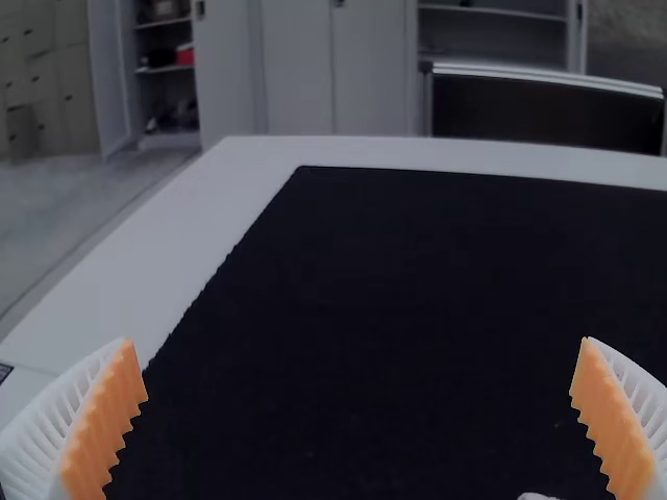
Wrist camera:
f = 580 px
In camera coordinates, pixel (41, 50) has a depth of 135.7 inches.
Out of pixel (266, 334) and pixel (482, 148), the one further from the camera is pixel (482, 148).
Seen from the camera, pixel (404, 408) lies at a depth of 15.7 inches.
The photo places pixel (309, 438) at a depth of 14.6 inches.
Measured from the camera, pixel (89, 129) is 144.8 inches away.
The camera's distance to pixel (67, 270) comes out to 91.2 inches.
Taking depth into account, pixel (404, 408) and pixel (67, 270) are 93.4 inches apart.
